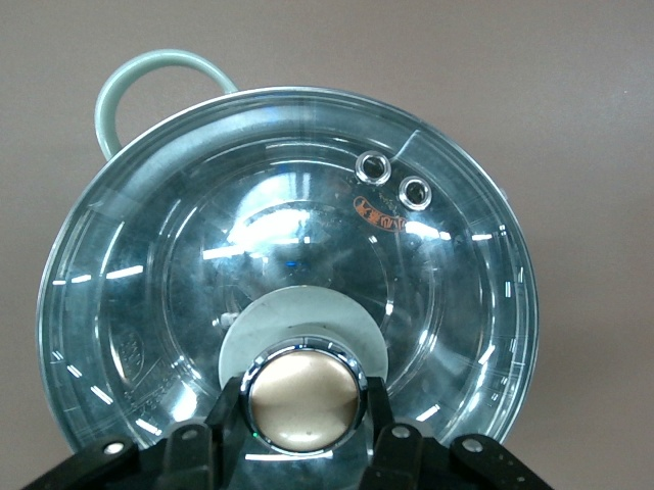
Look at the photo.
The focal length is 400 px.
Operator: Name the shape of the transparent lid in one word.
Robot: Round
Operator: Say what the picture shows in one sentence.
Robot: A black gripper is at the knob of a clear glass lid resting over a pot with a pale green handle.
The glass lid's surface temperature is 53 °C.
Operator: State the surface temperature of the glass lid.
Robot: The glass lid's surface temperature is 53 °C.
Operator: What's the depth of the round metal knob near (306, 400) in this frame (cm)? Format: JSON
Robot: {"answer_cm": 14.2}
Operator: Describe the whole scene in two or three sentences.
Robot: A pot with a clear glass lid sits on a plain brownish surface, with a pale green loop handle sticking out at the upper left. Two black gripper fingers reach in from the bottom edge on either side of the lid's shiny gold-toned knob. Bright light reflections are scattered across the glass.
Operator: What is the distance between point (341, 83) and the round metal knob near (306, 400), measured point to point (cm)? Format: JSON
Robot: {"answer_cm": 25.0}
